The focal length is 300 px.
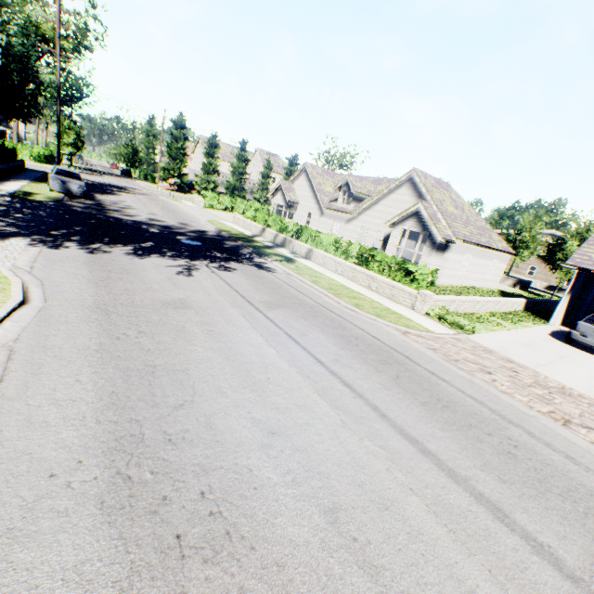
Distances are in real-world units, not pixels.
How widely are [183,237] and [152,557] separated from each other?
15400 millimetres

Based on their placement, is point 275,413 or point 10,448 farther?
point 275,413

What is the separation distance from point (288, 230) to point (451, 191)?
50.4 feet

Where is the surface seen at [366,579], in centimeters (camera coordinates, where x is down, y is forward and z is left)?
(262, 276, -64)

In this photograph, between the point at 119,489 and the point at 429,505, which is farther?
the point at 429,505

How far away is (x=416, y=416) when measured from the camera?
5.39 meters

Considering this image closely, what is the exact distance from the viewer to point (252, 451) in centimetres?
381

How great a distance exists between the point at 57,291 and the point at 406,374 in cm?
817

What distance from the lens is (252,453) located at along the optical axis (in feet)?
12.4

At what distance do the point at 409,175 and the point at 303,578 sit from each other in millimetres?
25936

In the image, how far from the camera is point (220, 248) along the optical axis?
51.3 feet

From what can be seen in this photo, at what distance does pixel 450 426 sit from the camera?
5344 mm

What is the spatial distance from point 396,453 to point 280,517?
2094 mm

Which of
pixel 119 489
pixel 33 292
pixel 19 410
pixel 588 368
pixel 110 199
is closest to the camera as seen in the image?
pixel 119 489

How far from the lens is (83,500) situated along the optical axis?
2.80 metres

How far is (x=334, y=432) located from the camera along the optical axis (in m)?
4.52

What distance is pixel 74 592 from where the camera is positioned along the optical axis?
2215 mm

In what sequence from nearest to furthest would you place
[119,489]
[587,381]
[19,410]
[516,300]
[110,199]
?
[119,489], [19,410], [587,381], [516,300], [110,199]

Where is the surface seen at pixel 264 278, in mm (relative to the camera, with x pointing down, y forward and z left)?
(-726, 11922, 1323)

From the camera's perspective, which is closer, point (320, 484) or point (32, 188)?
point (320, 484)

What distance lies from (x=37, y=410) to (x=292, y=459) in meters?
3.20

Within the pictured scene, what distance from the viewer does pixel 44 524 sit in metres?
2.56

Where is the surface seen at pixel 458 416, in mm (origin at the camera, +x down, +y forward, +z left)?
(2298, 5723, -3121)
